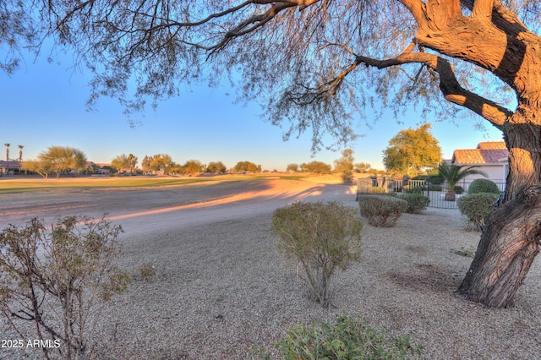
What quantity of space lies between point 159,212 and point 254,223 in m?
7.88

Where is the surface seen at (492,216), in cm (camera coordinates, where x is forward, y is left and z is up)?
(320, -278, -46)

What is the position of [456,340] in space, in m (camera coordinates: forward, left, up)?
(2.45, -1.79, -1.55)

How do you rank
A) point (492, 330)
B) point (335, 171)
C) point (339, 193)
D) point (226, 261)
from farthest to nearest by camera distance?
point (335, 171) > point (339, 193) > point (226, 261) > point (492, 330)

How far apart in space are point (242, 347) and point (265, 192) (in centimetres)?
2785

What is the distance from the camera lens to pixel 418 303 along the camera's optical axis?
3.16 metres

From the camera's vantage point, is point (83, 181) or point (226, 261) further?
point (83, 181)

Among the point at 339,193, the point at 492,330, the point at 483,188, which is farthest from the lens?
the point at 339,193

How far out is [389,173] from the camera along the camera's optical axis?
35.7 metres

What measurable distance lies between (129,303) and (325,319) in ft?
8.04

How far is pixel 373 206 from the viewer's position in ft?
26.3

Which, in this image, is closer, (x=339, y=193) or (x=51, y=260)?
(x=51, y=260)

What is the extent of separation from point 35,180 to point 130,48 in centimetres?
5256

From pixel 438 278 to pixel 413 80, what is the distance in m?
4.72

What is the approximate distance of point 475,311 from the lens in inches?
117

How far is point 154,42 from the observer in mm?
5062

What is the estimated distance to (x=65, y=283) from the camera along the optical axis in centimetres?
188

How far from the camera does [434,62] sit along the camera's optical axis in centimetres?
369

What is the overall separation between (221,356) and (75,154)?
64.4 meters

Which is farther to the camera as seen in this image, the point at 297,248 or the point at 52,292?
the point at 297,248

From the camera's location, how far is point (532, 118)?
2.83 metres

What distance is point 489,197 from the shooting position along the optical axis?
24.0ft

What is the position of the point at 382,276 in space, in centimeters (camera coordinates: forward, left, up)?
(414, -182, -157)
